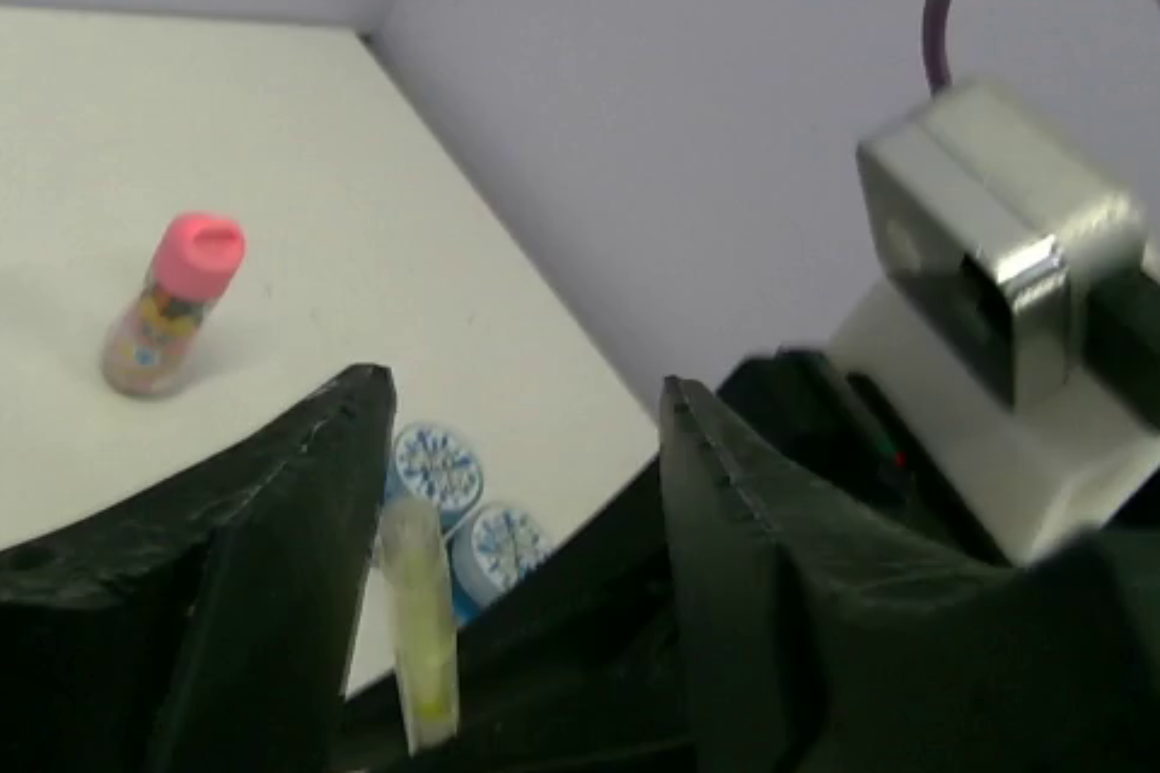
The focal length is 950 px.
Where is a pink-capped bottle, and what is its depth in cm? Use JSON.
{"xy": [201, 252], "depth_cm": 49.4}
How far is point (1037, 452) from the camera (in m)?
0.154
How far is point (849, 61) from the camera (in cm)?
74.8
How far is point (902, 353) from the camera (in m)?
0.176
